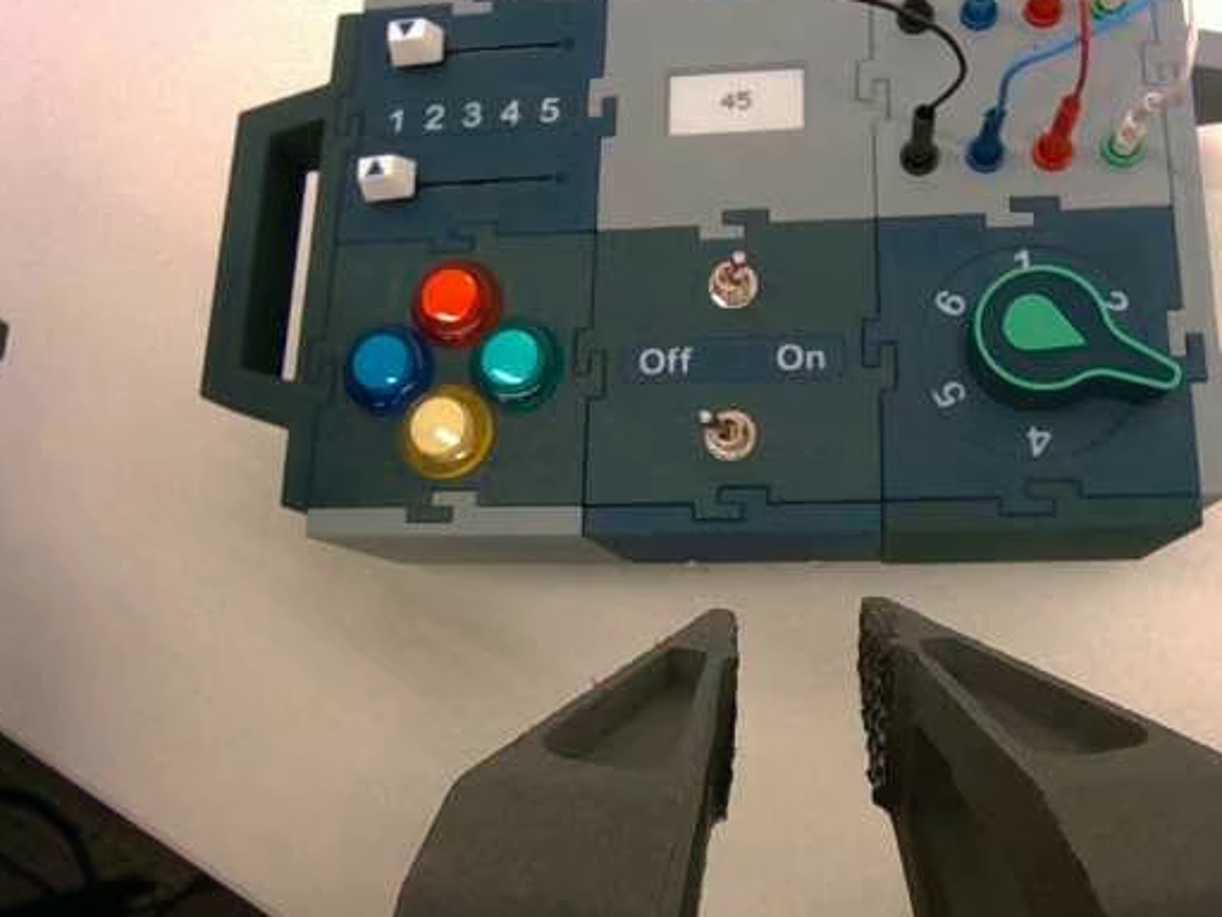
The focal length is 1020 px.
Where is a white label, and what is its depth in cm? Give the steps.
Position in the image: (743, 101)
Endpoints: (670, 105), (804, 99)
Apparent span = sqrt((804 - 670)**2 + (105 - 99)**2) = 134 px
True span ~ 4.9 cm
Depth = focal length * true span / apparent span = 1020 * 4.9 / 134 = 37.3 cm
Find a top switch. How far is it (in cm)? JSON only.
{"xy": [414, 32], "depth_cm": 37.4}
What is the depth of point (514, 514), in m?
0.343
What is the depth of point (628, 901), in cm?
7.0
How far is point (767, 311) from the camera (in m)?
0.346
